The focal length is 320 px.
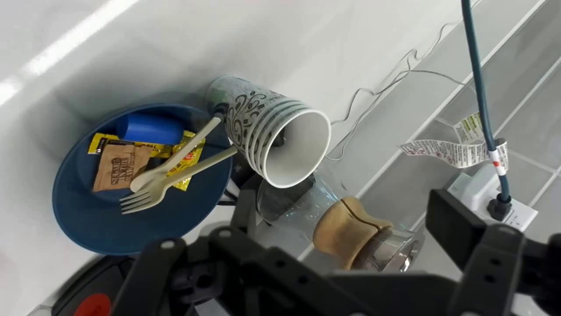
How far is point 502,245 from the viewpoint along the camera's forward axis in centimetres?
10.4

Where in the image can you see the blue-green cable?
(479, 87)

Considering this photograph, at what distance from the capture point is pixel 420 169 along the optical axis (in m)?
0.559

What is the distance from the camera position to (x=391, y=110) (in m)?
0.629

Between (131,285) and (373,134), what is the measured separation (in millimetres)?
575

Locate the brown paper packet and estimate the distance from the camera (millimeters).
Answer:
(120, 166), 347 millimeters

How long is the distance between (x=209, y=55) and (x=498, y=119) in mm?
505

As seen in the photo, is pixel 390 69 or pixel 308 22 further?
pixel 390 69

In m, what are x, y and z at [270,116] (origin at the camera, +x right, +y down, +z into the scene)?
(-0.011, -0.041, 0.300)

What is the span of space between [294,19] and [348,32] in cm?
11.4

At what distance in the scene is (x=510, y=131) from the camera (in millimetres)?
546

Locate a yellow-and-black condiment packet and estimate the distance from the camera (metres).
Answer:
(98, 142), 0.323 metres

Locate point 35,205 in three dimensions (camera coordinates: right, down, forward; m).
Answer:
(-0.247, 0.045, 0.322)

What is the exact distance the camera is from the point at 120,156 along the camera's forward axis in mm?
340

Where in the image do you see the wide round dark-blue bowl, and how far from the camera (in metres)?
(109, 223), 0.348 metres

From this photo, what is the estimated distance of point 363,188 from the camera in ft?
1.853

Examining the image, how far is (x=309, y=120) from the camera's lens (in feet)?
1.102

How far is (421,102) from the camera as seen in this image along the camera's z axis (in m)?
0.617

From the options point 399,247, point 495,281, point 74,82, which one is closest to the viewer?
point 495,281

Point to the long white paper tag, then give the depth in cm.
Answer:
(451, 153), 44.4 cm

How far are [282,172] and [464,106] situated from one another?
43.1 centimetres

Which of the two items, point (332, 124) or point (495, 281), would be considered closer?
point (495, 281)
